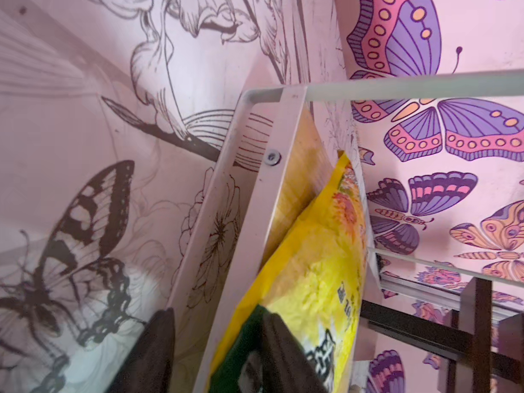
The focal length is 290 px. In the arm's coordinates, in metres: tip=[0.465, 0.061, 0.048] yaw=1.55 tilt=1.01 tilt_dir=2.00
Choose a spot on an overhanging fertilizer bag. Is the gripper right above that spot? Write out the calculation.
Overhanging fertilizer bag: at (307, 284)
Where the gripper would land: (219, 327)
Offset right in the image ≈ 0.038 m
Offset up in the image ≈ 0.003 m
Image right, in the arm's axes = (cos(yaw), sin(yaw)) = (cos(1.55), sin(1.55)) = (0.021, 1.000)
Image up, in the arm's axes = (-sin(yaw), cos(yaw)) = (-1.000, 0.021)
Move = offset right × image right + offset up × image up = 0.038 × (0.021, 1.000) + 0.003 × (-1.000, 0.021) = (-0.002, 0.038) m
Goal = tip + move = (0.465, 0.061) + (-0.002, 0.038) = (0.463, 0.099) m
Length of the move = √((-0.002)² + 0.038²) = 0.038 m
Lined up (within 0.02 m)? 0.038 ≥ 0.02, so no
